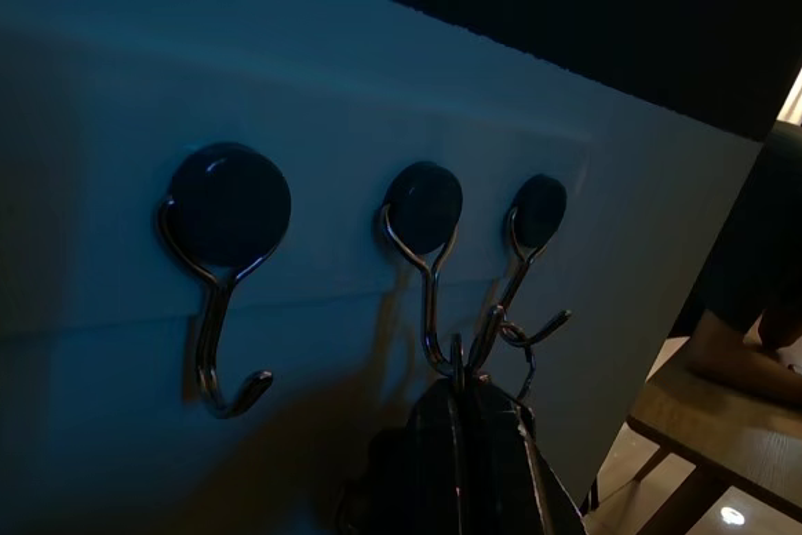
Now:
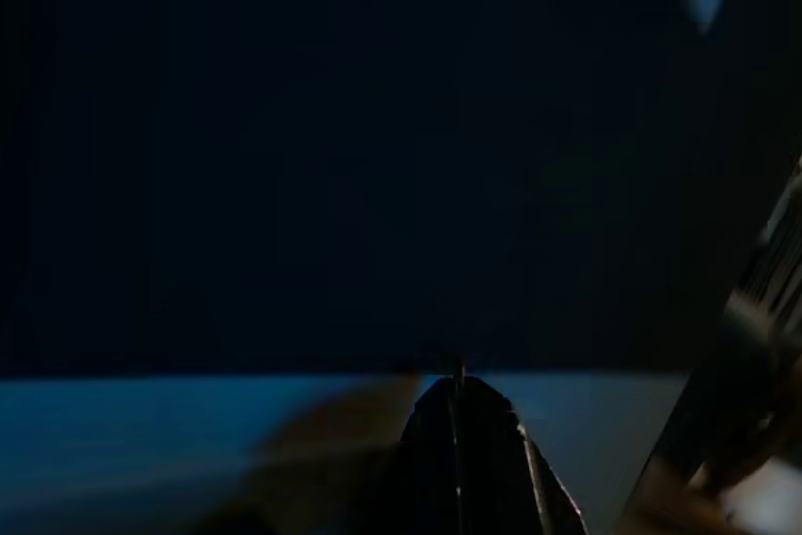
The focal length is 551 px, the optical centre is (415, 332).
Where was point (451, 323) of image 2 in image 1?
out of view
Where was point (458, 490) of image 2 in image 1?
on the gripper
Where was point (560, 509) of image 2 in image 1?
on the gripper
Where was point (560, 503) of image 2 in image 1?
on the gripper
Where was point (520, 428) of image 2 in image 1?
on the gripper
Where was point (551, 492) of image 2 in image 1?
on the gripper
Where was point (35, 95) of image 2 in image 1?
out of view
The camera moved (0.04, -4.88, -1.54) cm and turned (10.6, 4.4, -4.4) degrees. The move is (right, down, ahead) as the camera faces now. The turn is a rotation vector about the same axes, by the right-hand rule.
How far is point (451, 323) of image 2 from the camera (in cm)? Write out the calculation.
In image 1: out of view, so can't triangulate
Depth: about 10.9 cm
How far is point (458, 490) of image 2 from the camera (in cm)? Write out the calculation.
In image 1: it moves with the camera, so can't triangulate
Depth: about 7.5 cm
